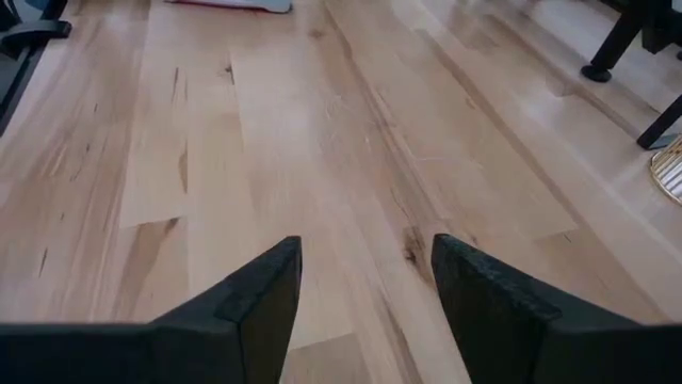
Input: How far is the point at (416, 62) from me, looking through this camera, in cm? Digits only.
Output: 37.1
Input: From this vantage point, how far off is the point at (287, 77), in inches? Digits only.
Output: 13.4
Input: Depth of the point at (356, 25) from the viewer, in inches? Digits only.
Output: 16.6
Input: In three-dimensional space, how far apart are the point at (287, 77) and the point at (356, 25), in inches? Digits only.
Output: 5.5
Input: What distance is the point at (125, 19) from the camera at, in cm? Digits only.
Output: 40.2
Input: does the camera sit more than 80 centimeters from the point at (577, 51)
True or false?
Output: false
